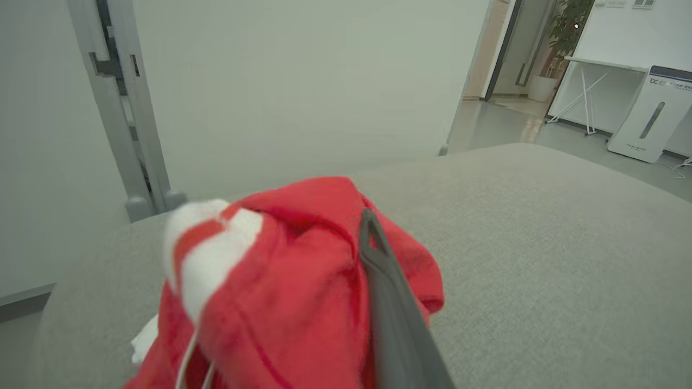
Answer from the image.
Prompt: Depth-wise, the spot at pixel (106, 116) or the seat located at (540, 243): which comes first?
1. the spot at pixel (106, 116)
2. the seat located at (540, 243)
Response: 2. the seat located at (540, 243)

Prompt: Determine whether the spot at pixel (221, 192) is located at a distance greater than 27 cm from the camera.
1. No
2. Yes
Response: 2. Yes

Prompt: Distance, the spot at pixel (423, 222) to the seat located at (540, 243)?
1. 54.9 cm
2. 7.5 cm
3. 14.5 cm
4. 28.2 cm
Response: 3. 14.5 cm

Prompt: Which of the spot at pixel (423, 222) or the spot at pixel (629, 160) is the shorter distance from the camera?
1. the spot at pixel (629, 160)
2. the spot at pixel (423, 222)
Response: 2. the spot at pixel (423, 222)

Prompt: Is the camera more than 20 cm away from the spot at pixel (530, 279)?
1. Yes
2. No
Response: 1. Yes

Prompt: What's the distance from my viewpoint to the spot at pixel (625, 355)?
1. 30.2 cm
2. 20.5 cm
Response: 2. 20.5 cm

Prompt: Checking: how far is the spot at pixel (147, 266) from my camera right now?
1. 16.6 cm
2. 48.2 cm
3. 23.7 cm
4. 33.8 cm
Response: 3. 23.7 cm

